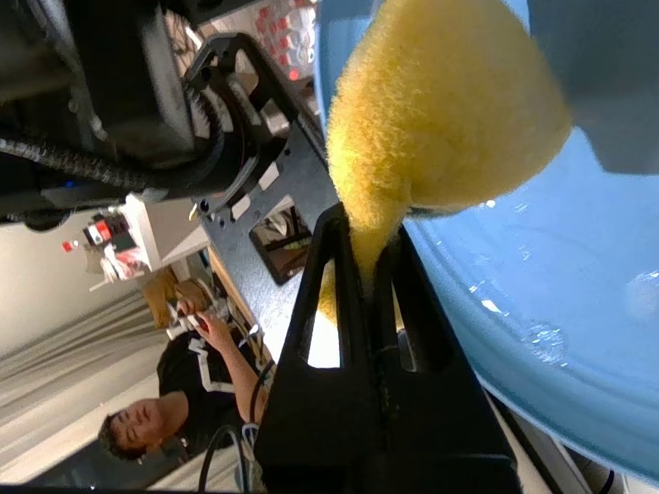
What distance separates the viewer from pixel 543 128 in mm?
128

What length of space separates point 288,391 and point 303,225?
0.292 m

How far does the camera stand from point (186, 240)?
158.7 cm

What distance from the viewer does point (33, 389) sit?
3.457 m

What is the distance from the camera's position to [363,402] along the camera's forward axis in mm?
78

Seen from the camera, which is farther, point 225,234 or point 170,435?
point 170,435

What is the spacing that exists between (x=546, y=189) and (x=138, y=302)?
13.049 feet

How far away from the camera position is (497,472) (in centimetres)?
6.9

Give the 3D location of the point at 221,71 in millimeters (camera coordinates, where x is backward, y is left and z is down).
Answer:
(-366, 83, -134)

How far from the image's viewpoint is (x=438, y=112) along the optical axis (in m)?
0.105

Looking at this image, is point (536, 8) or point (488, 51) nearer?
point (488, 51)

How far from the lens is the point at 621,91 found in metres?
0.136

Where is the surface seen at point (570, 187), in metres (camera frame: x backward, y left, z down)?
(-0.164, -0.080, -0.020)

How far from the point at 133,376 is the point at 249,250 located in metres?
3.552

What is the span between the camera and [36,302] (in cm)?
344.2

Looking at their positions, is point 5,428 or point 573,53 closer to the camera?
point 573,53

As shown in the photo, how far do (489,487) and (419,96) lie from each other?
0.243ft

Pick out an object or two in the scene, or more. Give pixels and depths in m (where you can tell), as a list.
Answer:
- sponge [439, 113]: 0.105 m
- plate [620, 309]
